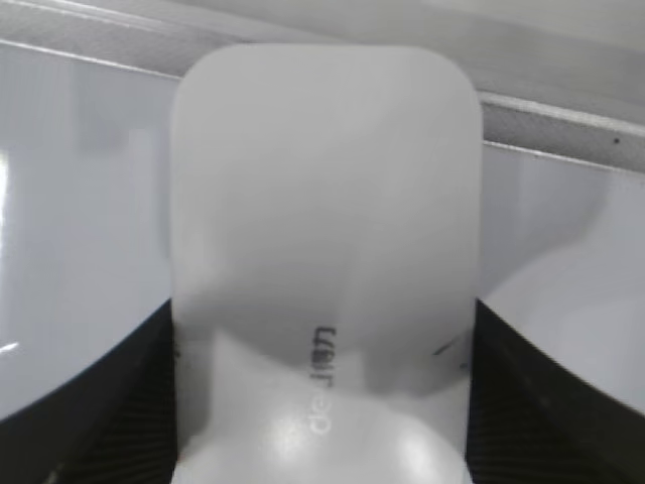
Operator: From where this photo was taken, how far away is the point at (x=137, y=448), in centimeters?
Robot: 8.2 centimeters
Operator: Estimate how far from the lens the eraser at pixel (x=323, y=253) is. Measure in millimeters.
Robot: 96 millimeters
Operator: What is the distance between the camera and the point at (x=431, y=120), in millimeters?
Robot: 94 millimeters
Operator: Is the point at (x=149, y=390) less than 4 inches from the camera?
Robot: yep
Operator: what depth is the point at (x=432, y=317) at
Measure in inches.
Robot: 3.9 inches
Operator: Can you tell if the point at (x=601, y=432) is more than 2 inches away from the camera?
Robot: yep
